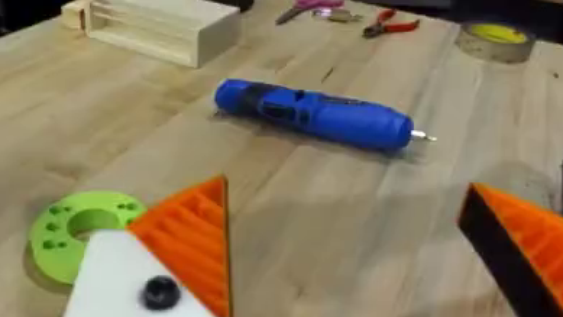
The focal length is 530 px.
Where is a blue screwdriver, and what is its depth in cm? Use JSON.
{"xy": [359, 123], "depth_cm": 51.4}
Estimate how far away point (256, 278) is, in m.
0.381
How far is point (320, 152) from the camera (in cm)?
52.7
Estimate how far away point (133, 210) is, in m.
0.413
